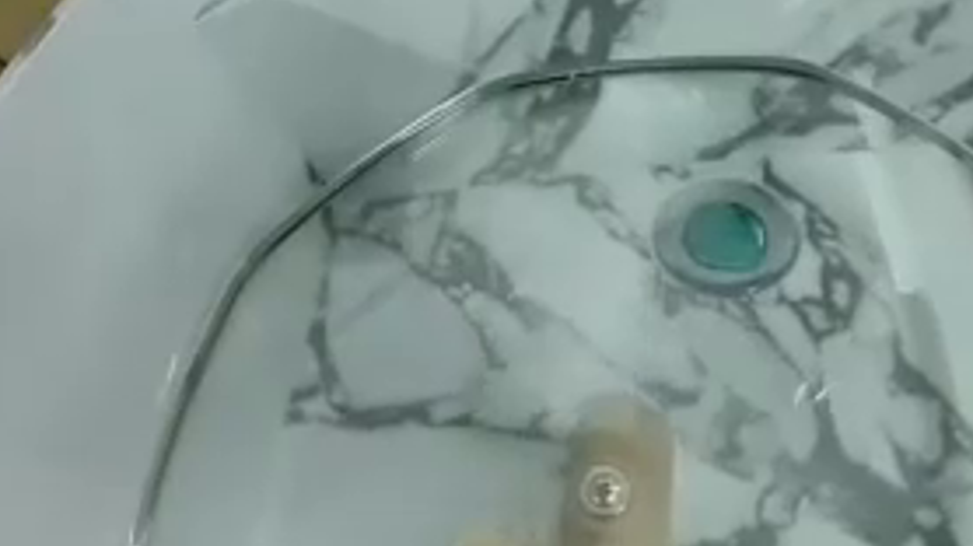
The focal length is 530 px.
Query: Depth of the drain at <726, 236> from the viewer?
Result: 20.9 cm.
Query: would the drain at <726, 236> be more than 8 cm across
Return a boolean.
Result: False
